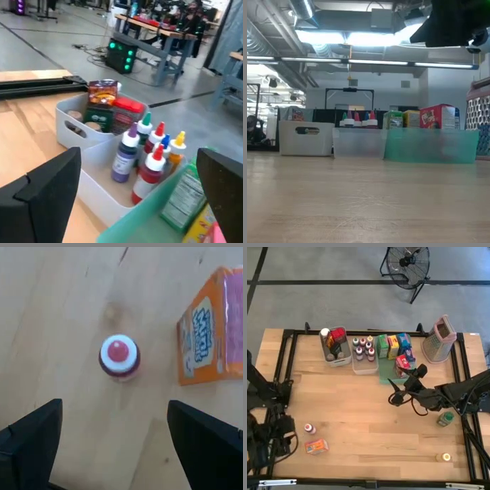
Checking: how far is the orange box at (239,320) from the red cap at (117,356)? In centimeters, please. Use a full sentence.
As the crow flies, the orange box at (239,320) to the red cap at (117,356) is 7.9 centimetres.
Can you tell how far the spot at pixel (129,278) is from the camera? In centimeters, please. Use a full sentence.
The image puts the spot at pixel (129,278) at a depth of 27.9 centimetres.
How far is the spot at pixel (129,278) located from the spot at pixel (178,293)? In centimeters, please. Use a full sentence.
The actual distance between the spot at pixel (129,278) and the spot at pixel (178,293) is close to 6.0 centimetres.
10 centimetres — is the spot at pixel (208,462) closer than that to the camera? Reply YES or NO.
YES.
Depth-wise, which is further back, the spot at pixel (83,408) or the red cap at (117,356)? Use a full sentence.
Of the spot at pixel (83,408) and the red cap at (117,356), the one with the larger depth is the spot at pixel (83,408).
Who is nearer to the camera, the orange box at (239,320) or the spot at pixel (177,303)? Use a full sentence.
The nearer to the camera, of the orange box at (239,320) and the spot at pixel (177,303), is the orange box at (239,320).
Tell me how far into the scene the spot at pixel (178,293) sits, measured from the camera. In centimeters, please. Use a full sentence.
Along the camera's viewing axis, the spot at pixel (178,293) is 27.6 centimetres out.
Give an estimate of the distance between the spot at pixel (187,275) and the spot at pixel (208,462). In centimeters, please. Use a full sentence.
A string stretched from the spot at pixel (187,275) to the spot at pixel (208,462) would measure 24.9 centimetres.
